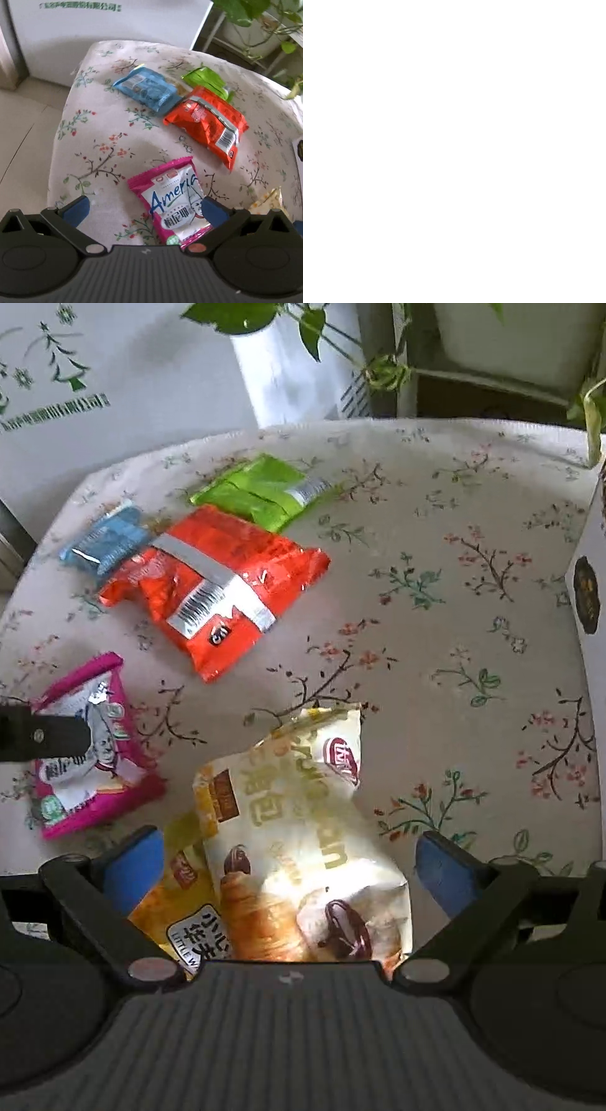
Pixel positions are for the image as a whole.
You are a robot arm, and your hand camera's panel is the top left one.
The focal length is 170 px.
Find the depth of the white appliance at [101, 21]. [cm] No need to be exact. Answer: I'd say 27 cm.
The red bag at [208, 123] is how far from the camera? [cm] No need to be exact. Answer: Depth: 19 cm.
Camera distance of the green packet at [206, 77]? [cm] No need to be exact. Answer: Looks like 25 cm.
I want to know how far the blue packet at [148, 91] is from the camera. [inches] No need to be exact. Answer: I'd estimate 8 in.
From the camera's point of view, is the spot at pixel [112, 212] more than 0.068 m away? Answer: yes
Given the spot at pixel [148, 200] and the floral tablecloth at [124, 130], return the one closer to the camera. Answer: It looks like the spot at pixel [148, 200] is nearer.
